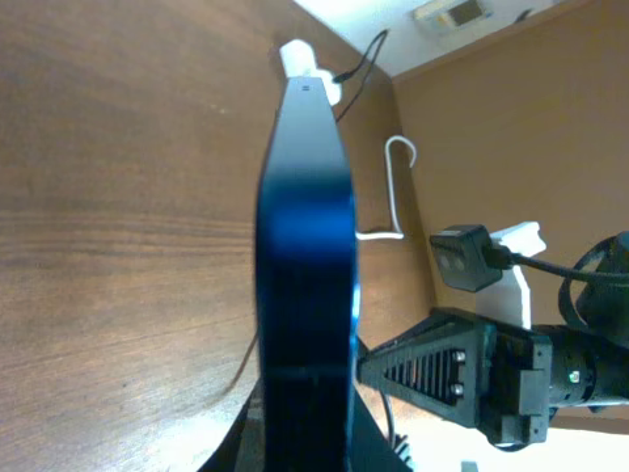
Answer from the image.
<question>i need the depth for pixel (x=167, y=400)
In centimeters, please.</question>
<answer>36</answer>
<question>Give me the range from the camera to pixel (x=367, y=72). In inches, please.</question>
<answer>35</answer>
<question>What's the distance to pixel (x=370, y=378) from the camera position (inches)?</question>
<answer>10</answer>
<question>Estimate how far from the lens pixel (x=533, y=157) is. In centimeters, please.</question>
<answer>86</answer>
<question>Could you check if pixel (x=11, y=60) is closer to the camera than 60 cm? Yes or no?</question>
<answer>yes</answer>
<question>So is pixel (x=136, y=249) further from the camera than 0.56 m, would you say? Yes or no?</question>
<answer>no</answer>
